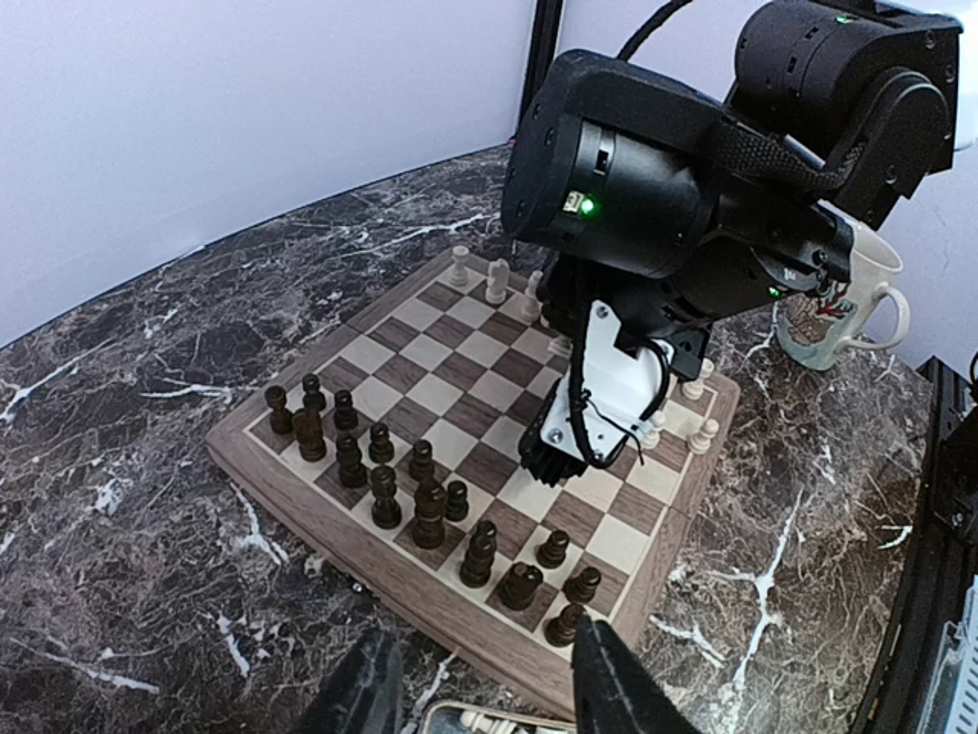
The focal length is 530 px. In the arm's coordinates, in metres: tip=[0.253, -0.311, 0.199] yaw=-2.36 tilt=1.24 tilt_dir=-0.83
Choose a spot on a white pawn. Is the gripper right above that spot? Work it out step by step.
White pawn: at (700, 439)
Going straight down, the gripper lands: below the image
Offset right in the image ≈ 0.170 m
Offset up in the image ≈ 0.184 m
Image right, in the arm's axes = (cos(yaw), sin(yaw)) = (cos(-2.36), sin(-2.36)) = (-0.710, -0.704)
Image up, in the arm's axes = (-sin(yaw), cos(yaw)) = (0.704, -0.710)
Move = offset right × image right + offset up × image up = 0.170 × (-0.710, -0.704) + 0.184 × (0.704, -0.710) = (0.009, -0.250) m
New position = tip + move = (0.253, -0.311) + (0.009, -0.250) = (0.262, -0.561) m
Length of the move = √(0.009² + (-0.250)²) = 0.250 m
Lined up (within 0.02 m)? 0.250 ≥ 0.02, so no
